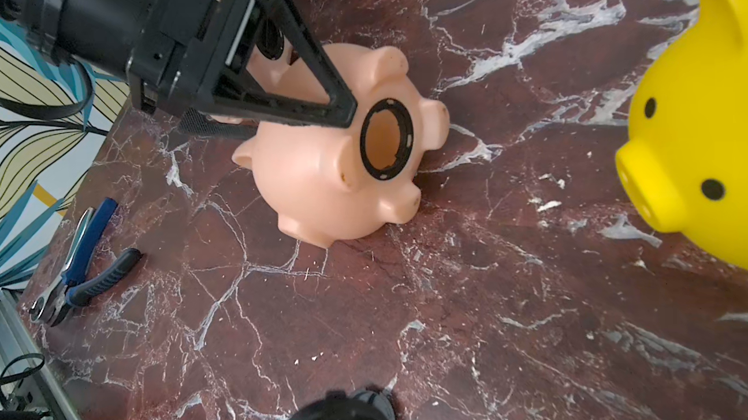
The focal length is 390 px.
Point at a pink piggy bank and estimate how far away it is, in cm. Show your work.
Pixel: (335, 177)
Endpoints: (283, 231), (410, 82)
Apparent size = sqrt((410 - 283)**2 + (231 - 82)**2) = 196 px
Actual size ~ 11.5 cm
Depth = focal length * actual size / apparent size = 390 * 11.5 / 196 = 22.9 cm
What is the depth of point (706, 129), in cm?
13.0
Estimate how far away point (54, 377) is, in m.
0.443
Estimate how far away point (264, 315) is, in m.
0.312
